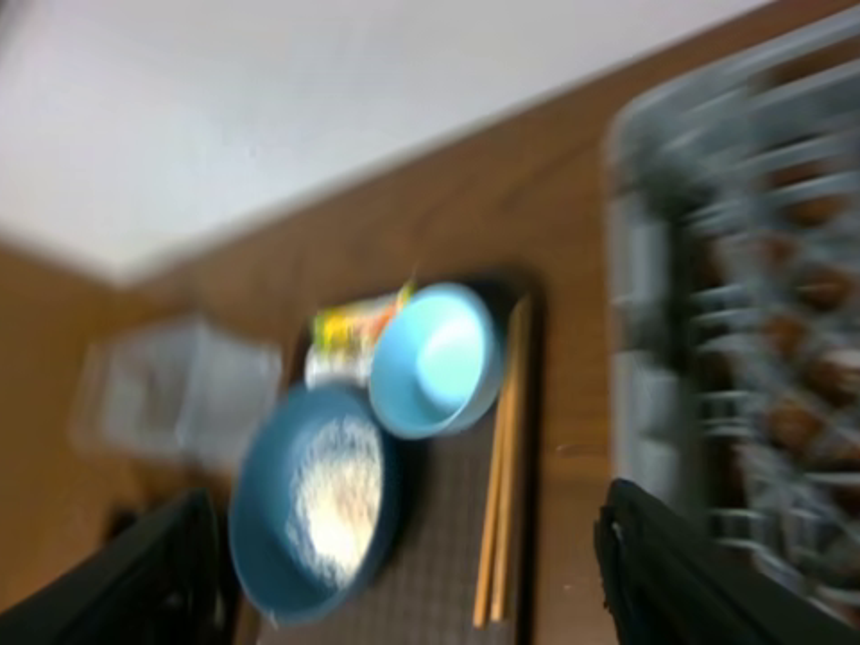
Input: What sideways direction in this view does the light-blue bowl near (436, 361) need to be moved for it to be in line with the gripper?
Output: Left.
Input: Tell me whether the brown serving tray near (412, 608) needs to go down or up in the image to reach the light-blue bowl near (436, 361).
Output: Up.
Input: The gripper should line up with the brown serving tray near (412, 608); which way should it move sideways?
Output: Right.
